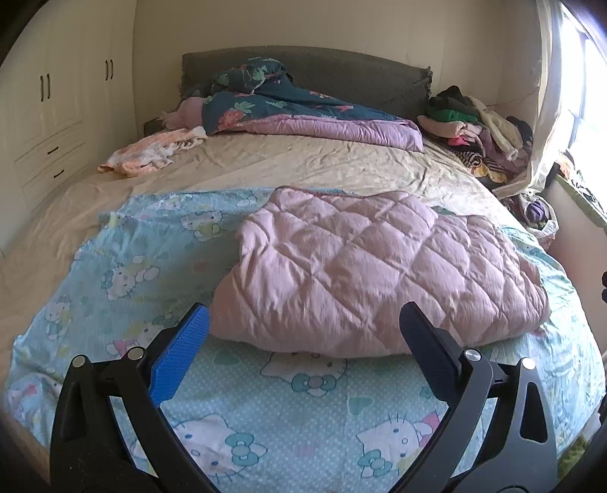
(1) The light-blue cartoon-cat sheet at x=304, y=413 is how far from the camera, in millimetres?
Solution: Depth: 207 mm.
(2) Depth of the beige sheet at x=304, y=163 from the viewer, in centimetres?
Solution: Its depth is about 79.3 cm.
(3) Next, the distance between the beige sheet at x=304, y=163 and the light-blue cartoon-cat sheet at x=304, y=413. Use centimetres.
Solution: I get 74.8 cm.
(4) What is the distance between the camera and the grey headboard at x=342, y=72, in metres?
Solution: The camera is 1.516 m from the grey headboard at x=342, y=72.
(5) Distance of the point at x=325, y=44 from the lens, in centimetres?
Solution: Maybe 151.0 cm.
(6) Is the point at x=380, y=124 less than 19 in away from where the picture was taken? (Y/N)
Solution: N
